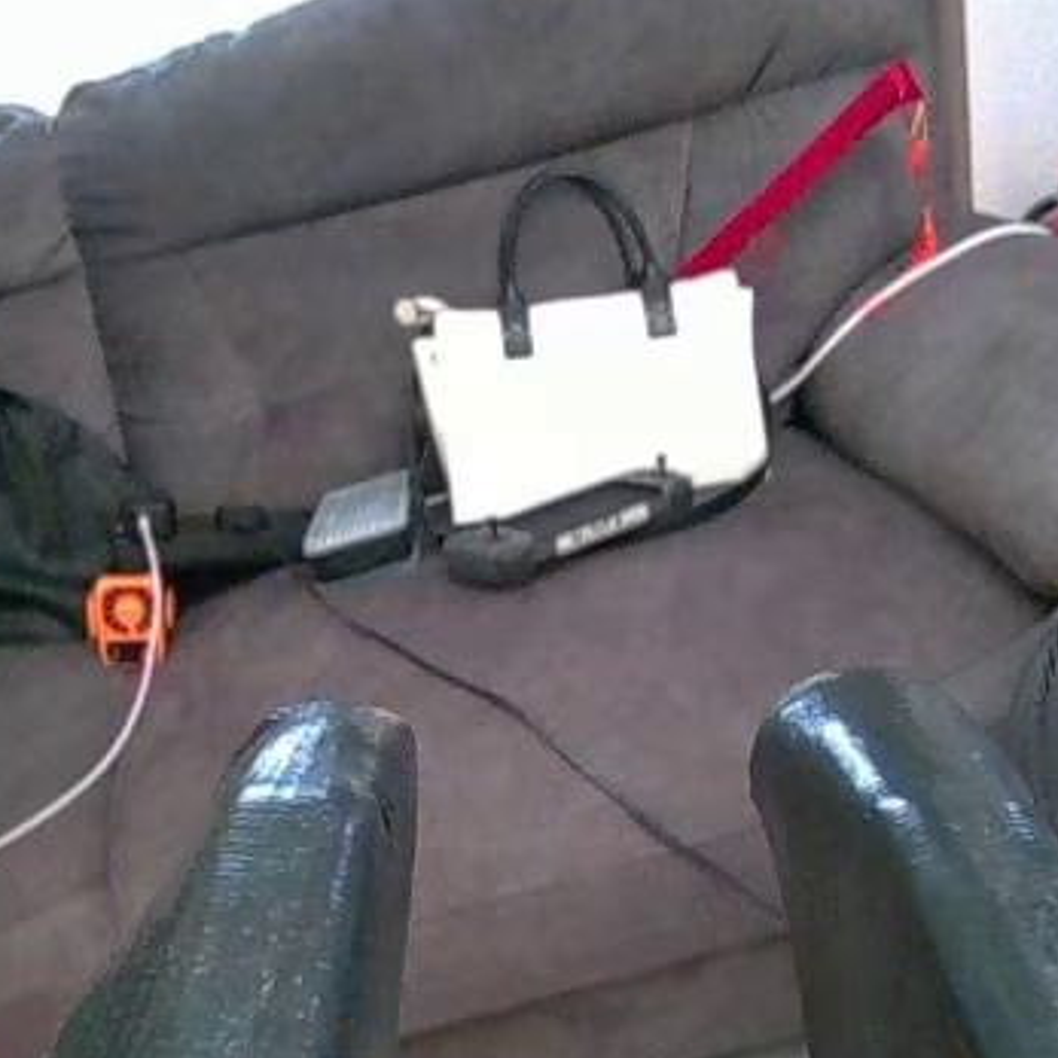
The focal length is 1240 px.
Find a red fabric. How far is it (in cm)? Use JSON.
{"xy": [894, 89], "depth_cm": 109.1}
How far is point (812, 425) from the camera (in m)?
1.177
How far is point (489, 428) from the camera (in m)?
1.059
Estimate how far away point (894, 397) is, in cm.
102.8
